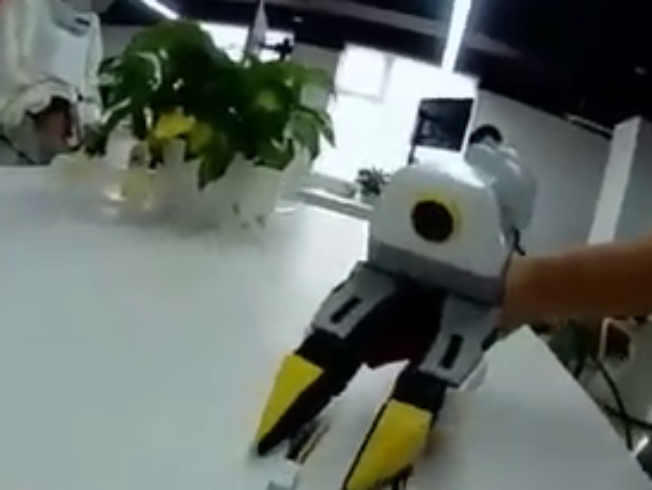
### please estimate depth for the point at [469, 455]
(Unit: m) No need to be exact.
0.27 metres from the camera.

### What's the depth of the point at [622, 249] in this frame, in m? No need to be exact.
The depth is 0.34 metres.

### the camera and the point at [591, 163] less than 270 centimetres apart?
no

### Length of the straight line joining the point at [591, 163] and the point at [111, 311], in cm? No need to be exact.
About 558 centimetres.

